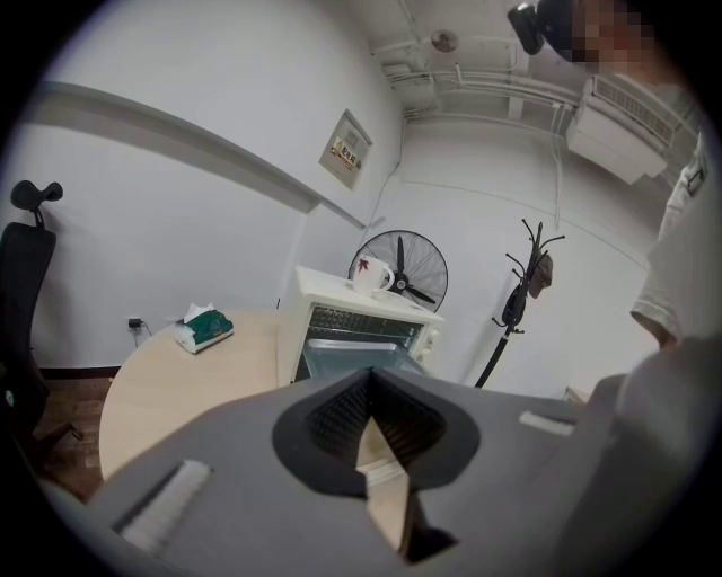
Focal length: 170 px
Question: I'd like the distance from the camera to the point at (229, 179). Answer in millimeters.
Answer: About 737 millimeters

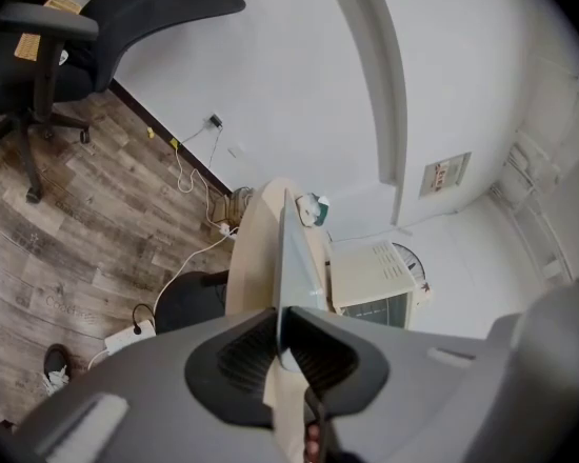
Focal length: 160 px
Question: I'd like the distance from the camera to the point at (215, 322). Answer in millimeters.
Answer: About 79 millimeters

